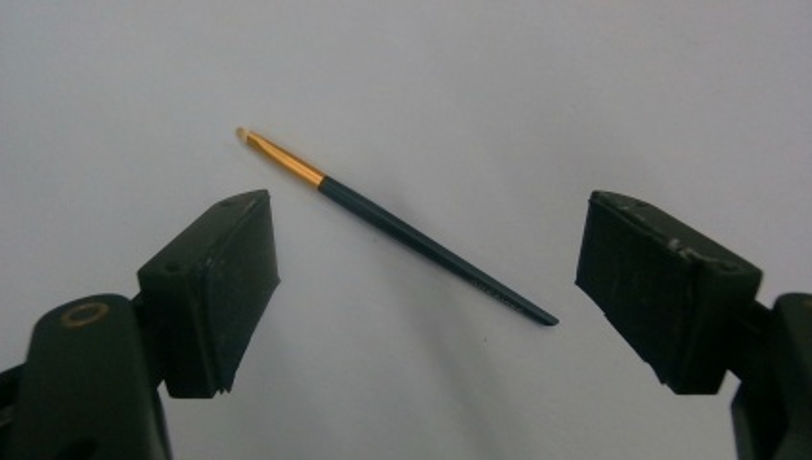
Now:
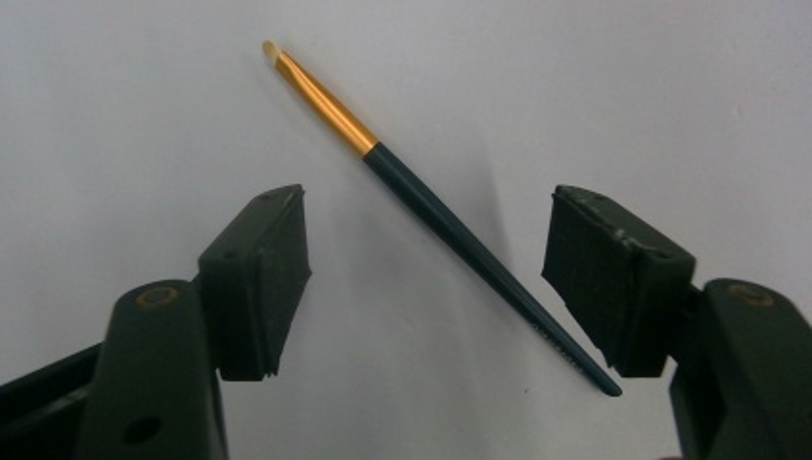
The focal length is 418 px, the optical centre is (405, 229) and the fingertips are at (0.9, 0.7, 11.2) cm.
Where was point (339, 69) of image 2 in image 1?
[292, 136]
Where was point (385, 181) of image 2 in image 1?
[338, 201]
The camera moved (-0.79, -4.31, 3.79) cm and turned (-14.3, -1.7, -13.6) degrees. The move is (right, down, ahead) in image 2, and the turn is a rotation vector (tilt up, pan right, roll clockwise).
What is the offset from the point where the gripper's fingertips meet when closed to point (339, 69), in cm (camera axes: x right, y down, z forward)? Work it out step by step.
In image 1: (292, 136)
Lens distortion: small
Corrected for the turn = (292, 136) rotated by (14.3, 1.7, 13.6) degrees = (335, -6)
Parallax in y = -6 - 69 = -75 px
Pixels from centre = -6 - 229 = -235 px
Depth = (focal length · move down - pixels from centre · move ahead) / parallax = (418 · (-4.31) - (-235) · 3.79) / (-75) = (-1801.58 - (-890.65)) / (-75) = -910.93 / (-75) = 12.1 cm
Right of the camera = (x - centre x) · depth / focal length = (339 - 405) · 12.1 / 418 = -1.9 cm
Down from the camera = (y - centre y) · depth / focal length = (69 - 229) · 12.1 / 418 = -4.6 cm
Offset = (right, down, depth) - fingertips = (-1.9, -4.6, 12.1) - (0.9, 0.7, 11.2) = (-2.8, -5.3, 0.9) cm
Between the fingers? no
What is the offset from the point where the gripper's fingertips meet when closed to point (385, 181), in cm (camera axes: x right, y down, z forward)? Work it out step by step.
In image 1: (338, 201)
Lens distortion: small
Corrected for the turn = (338, 201) rotated by (14.3, 1.7, 13.6) degrees = (369, 79)
Parallax in y = 79 - 181 = -102 px
Pixels from centre = 79 - 229 = -150 px
Depth = (focal length · move down - pixels from centre · move ahead) / parallax = (418 · (-4.31) - (-150) · 3.79) / (-102) = (-1801.58 - (-568.5)) / (-102) = -1233.08 / (-102) = 12.1 cm
Right of the camera = (x - centre x) · depth / focal length = (385 - 405) · 12.1 / 418 = -0.6 cm
Down from the camera = (y - centre y) · depth / focal length = (181 - 229) · 12.1 / 418 = -1.4 cm
Offset = (right, down, depth) - fingertips = (-0.6, -1.4, 12.1) - (0.9, 0.7, 11.2) = (-1.5, -2.1, 0.9) cm
Between the fingers? maybe
